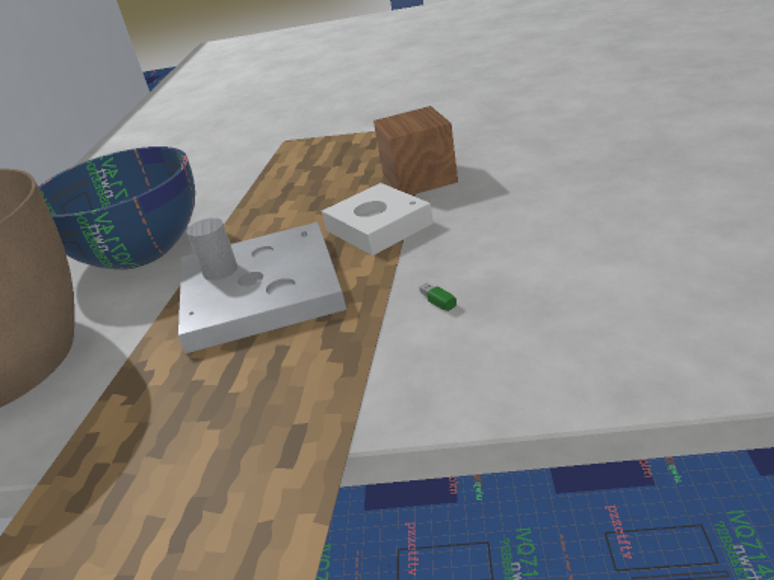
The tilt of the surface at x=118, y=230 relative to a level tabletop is 82 deg.
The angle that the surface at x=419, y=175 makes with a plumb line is 0 deg.
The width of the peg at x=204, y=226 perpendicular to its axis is 3 centimetres.
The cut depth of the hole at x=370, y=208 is 1 centimetre.
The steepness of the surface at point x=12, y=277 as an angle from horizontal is 86 deg.
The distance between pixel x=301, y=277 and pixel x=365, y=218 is 10 centimetres.
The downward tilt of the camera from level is 33 deg.
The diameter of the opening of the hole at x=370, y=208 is 3 centimetres.
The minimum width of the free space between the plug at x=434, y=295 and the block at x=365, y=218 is 8 centimetres.
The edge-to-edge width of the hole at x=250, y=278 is 2 centimetres.
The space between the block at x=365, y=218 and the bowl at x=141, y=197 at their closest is 13 centimetres.
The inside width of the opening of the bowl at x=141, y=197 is 14 centimetres.
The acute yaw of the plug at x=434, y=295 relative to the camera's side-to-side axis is 54 deg.
